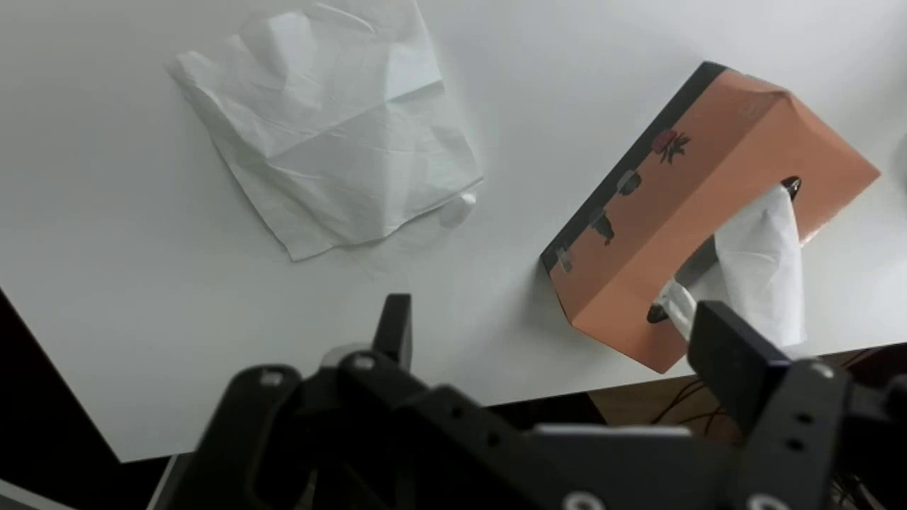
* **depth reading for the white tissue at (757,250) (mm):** 386
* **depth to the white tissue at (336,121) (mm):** 444
